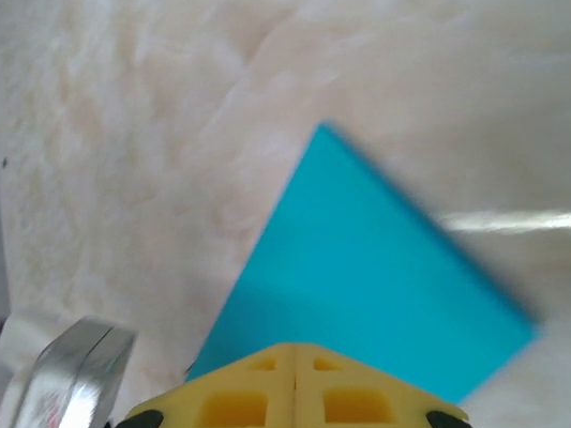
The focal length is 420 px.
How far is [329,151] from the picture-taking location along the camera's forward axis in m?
0.15

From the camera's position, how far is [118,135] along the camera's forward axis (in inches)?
10.74

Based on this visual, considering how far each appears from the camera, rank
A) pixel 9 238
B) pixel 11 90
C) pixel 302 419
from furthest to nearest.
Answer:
pixel 9 238
pixel 11 90
pixel 302 419

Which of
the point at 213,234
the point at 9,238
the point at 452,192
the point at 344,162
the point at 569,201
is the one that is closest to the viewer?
the point at 569,201

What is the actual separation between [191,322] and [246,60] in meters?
0.14

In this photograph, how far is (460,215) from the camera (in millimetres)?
116

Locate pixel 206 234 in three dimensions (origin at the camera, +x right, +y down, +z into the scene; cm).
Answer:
(-3.9, 1.0, 20.8)

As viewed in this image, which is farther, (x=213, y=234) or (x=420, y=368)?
(x=213, y=234)

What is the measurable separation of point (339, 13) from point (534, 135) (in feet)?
0.25

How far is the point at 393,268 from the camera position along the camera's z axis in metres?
0.13

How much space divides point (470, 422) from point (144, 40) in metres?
0.24

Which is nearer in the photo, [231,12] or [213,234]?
[231,12]

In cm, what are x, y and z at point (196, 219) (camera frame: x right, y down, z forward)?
(-4.5, 0.3, 21.3)

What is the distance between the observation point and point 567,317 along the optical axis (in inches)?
3.91

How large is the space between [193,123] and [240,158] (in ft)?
0.14

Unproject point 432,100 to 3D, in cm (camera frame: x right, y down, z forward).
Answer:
(4.2, -3.3, 11.9)

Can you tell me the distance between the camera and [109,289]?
0.31 m

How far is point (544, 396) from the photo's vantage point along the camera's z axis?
0.342 feet

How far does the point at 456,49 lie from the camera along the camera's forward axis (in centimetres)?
11.3

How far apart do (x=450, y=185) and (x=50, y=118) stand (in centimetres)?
36.8

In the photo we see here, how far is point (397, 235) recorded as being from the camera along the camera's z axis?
0.13 metres

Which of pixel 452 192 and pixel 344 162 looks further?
pixel 344 162

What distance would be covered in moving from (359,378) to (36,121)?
431mm
